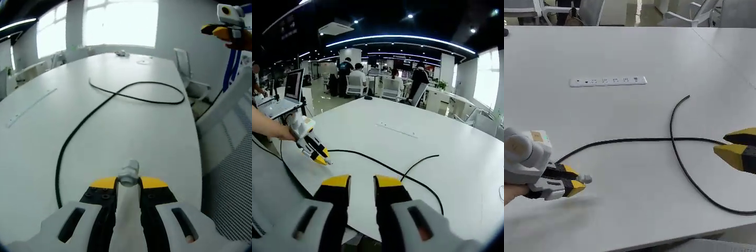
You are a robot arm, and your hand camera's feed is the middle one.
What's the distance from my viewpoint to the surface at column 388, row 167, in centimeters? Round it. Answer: roughly 43 centimeters
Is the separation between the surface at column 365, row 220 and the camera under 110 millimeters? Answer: no
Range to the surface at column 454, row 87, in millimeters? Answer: roughly 4251 millimeters
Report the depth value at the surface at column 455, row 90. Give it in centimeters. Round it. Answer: roughly 430 centimeters
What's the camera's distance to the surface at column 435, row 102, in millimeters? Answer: roughly 2839 millimeters
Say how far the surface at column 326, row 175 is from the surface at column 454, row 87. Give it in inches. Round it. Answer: roughly 233 inches
